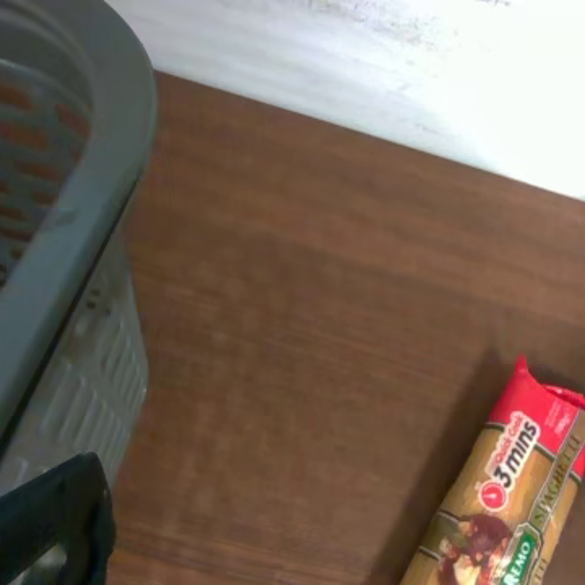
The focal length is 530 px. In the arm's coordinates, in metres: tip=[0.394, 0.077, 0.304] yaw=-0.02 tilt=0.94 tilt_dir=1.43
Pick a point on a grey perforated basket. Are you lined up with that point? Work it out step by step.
Grey perforated basket: pixel (4, 83)
Where the gripper would land if it went straight down: (293, 544)
Offset right in the image: about -0.142 m
Offset up in the image: about 0.162 m
Image right, in the arm's axes = (cos(yaw), sin(yaw)) = (cos(-0.02), sin(-0.02)) = (1.000, -0.020)
Image up, in the arm's axes = (-sin(yaw), cos(yaw)) = (0.020, 1.000)
Move = offset right * image right + offset up * image up = -0.142 * (1.000, -0.020) + 0.162 * (0.020, 1.000) = (-0.139, 0.165) m
Target = tip + move = (0.394, 0.077) + (-0.139, 0.165) = (0.255, 0.242) m
Distance to move = sqrt((-0.139)^2 + 0.165^2) = 0.216 m
Lined up (within 0.02 m)? 0.216 >= 0.02, so no
